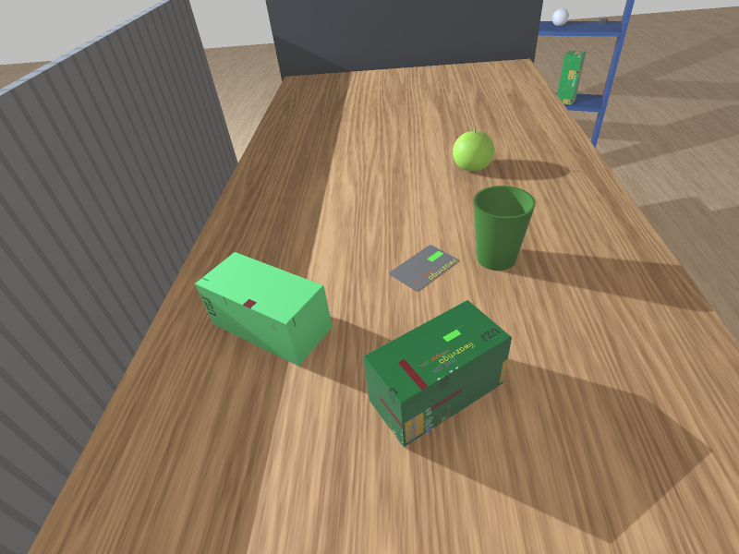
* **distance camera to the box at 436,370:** 15.8 inches
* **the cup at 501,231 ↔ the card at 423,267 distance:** 4.7 inches
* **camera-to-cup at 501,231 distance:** 21.8 inches
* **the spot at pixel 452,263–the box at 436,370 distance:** 9.8 inches
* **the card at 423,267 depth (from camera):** 24.5 inches
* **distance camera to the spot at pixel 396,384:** 15.6 inches
